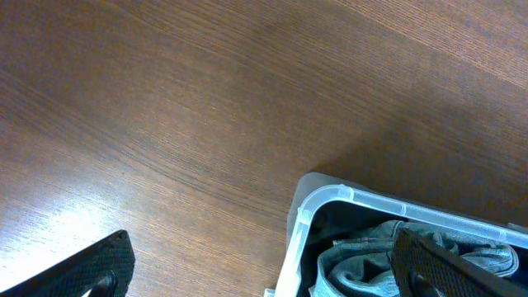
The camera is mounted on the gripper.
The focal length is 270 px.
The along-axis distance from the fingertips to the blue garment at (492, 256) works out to 3 inches.
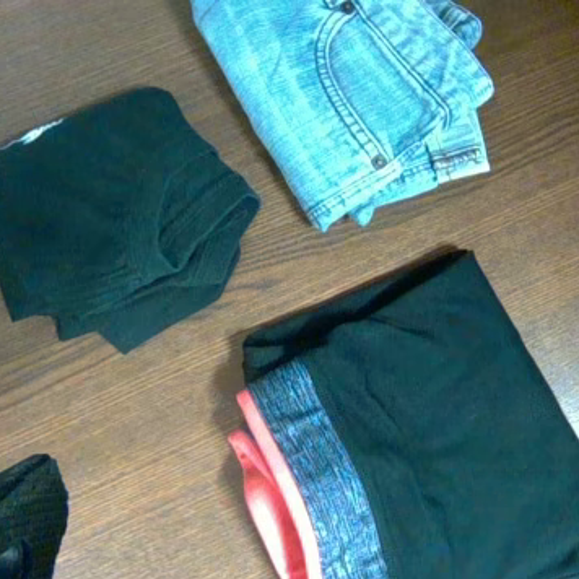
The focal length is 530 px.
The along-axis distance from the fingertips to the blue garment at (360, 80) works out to 12 inches.
